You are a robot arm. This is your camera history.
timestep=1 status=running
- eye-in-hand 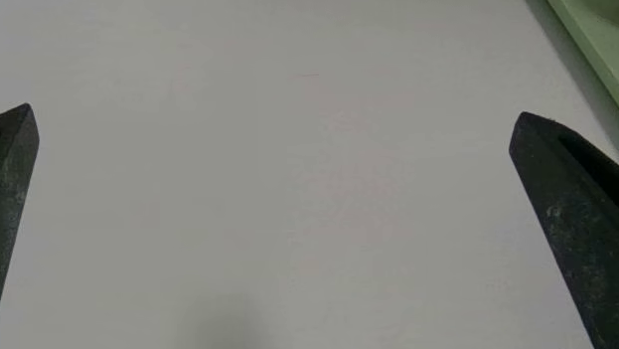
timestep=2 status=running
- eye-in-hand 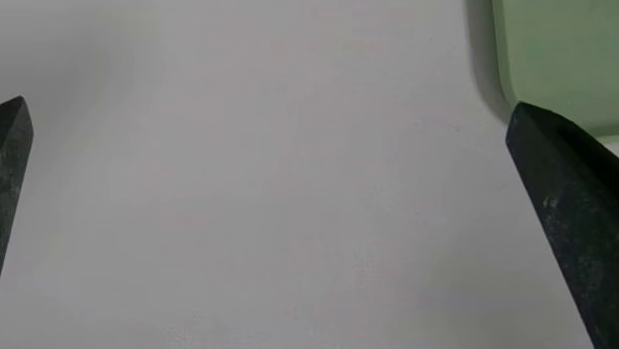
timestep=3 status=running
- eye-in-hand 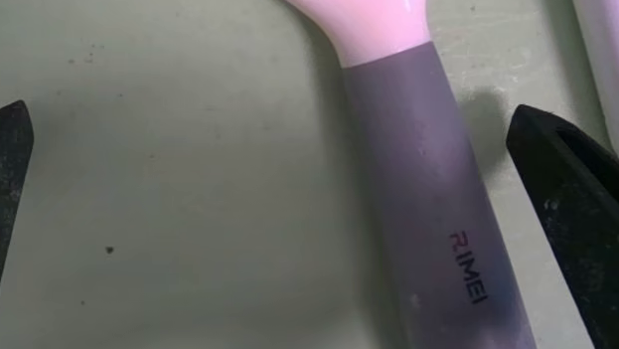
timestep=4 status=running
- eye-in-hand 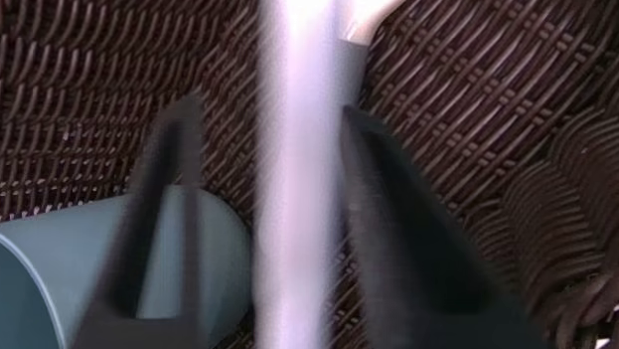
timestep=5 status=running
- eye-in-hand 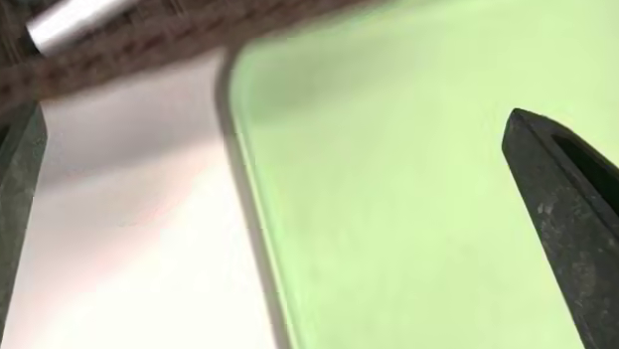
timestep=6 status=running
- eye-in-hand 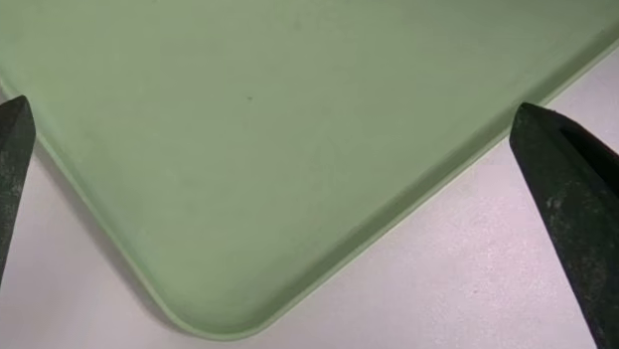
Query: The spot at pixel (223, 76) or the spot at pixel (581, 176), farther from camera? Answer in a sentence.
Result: The spot at pixel (223, 76) is the farther one.
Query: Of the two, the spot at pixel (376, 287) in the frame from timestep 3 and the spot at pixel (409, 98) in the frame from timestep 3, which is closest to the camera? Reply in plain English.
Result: The spot at pixel (409, 98) in the frame from timestep 3, by the look of it.
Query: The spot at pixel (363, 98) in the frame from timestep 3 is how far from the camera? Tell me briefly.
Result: 12.2 cm, roughly.
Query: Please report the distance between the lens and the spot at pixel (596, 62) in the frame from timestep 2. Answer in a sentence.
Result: It's about 29.8 cm away.
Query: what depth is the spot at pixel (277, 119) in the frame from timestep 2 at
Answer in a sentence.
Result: That's 26.1 cm.
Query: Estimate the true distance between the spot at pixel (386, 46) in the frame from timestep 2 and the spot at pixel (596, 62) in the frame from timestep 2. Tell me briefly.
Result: Somewhere around 9.7 cm.
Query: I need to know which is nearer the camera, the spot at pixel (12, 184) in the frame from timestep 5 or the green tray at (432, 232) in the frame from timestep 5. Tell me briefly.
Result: the spot at pixel (12, 184) in the frame from timestep 5
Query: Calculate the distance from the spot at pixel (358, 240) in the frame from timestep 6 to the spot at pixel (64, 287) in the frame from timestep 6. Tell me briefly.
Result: 13.4 cm
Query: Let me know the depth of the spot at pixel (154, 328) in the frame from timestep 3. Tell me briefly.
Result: Maybe 13.7 cm.
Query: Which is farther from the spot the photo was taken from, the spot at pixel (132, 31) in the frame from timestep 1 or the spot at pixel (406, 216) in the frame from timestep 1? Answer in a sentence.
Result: The farther one is the spot at pixel (132, 31) in the frame from timestep 1.
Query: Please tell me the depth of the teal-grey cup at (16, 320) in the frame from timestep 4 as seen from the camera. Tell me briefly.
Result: 22.7 cm, roughly.
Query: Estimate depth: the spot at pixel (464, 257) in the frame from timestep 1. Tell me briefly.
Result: About 24.6 cm.
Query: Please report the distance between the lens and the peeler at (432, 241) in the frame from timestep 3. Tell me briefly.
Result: Roughly 12.3 cm.
